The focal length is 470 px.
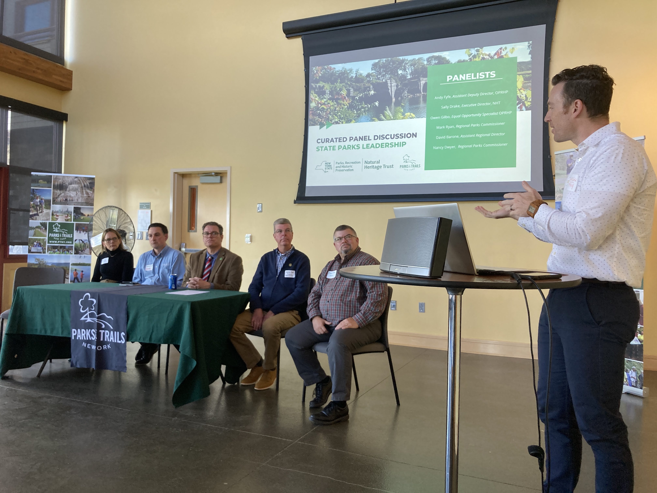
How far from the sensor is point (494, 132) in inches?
179

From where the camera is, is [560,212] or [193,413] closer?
[560,212]

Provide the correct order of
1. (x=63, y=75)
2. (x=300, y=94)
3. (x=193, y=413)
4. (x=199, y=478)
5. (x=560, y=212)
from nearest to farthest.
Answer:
(x=560, y=212) < (x=199, y=478) < (x=193, y=413) < (x=300, y=94) < (x=63, y=75)

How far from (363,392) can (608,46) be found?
12.3 ft

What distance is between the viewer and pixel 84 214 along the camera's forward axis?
6.23 m

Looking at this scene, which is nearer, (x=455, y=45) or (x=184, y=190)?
(x=455, y=45)

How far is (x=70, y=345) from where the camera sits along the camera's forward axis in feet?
12.3

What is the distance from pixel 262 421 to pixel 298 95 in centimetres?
393

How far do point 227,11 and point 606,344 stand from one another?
233 inches

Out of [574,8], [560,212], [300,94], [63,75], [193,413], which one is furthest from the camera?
[63,75]

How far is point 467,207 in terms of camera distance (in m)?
4.73

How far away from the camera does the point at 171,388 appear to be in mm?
3229

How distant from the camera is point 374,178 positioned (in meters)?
5.08

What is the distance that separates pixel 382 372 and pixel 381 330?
0.95 m

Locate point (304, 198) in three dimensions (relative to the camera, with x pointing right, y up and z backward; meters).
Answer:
(-0.27, 0.55, -5.39)

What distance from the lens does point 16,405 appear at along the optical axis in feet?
9.23

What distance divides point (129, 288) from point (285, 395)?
139 centimetres

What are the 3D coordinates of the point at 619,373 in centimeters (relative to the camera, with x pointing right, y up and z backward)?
(82, -36, -133)

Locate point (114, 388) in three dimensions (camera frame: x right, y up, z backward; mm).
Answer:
(-1448, -963, -3201)

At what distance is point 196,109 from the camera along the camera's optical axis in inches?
237

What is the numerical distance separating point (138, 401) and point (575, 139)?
2.77 metres

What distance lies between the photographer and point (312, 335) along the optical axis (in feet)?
9.91

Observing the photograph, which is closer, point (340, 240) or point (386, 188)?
point (340, 240)
